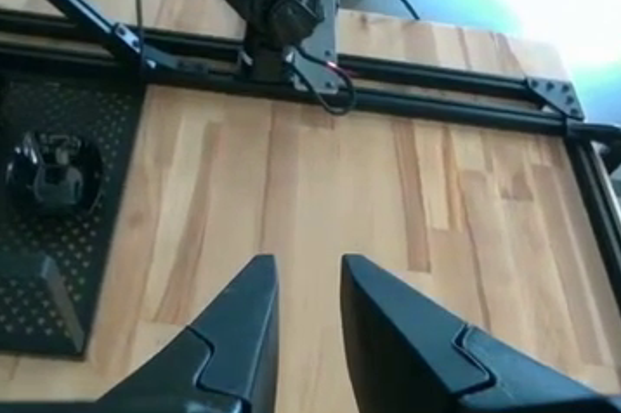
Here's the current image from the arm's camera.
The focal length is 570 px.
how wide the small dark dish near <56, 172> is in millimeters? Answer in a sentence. The breadth of the small dark dish near <56, 172> is about 84 millimetres.
